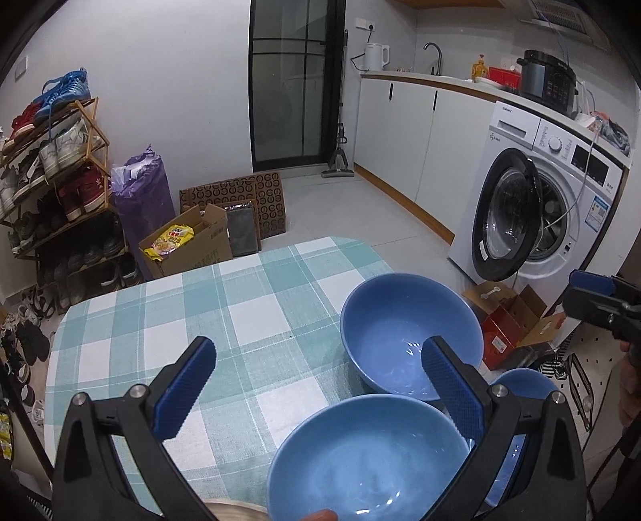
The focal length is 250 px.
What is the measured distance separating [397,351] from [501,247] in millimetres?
808

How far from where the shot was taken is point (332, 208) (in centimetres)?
151.6

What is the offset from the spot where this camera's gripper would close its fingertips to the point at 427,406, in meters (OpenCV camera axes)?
(0.094, 0.087, 0.041)

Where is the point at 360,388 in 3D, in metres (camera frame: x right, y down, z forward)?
(0.051, 0.151, 0.273)

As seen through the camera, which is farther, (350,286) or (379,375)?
(350,286)

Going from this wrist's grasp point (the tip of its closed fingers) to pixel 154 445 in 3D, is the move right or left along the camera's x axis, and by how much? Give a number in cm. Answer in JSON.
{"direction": "left", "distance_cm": 4.2}

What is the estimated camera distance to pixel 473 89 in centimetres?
76.1

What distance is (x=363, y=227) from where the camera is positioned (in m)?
1.36

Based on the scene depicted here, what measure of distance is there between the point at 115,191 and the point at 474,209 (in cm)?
141.9

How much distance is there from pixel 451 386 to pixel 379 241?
1.24 m

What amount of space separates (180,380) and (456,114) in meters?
1.38

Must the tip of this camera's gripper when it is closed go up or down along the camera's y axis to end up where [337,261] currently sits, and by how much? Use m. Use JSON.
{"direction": "up", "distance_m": 0.043}

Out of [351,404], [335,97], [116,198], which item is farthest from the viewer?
[335,97]

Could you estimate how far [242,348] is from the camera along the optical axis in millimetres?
307

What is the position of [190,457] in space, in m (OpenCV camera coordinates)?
(-0.145, 0.217, 0.186)

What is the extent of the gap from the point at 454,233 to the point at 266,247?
101.1 cm

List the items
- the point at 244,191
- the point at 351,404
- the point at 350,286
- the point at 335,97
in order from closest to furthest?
the point at 351,404, the point at 350,286, the point at 244,191, the point at 335,97

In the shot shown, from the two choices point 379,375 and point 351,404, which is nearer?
point 351,404

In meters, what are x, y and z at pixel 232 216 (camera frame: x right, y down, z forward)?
(-0.377, -0.218, 1.021)

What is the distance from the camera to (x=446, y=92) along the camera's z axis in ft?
2.99

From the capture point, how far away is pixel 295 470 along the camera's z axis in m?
0.16

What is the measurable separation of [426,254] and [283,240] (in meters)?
0.75

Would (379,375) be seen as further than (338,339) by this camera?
No

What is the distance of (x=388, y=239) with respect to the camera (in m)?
1.29

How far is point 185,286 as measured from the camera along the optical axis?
383mm

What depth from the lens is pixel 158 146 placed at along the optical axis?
31.45 inches

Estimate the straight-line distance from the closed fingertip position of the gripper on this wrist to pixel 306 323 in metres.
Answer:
0.22
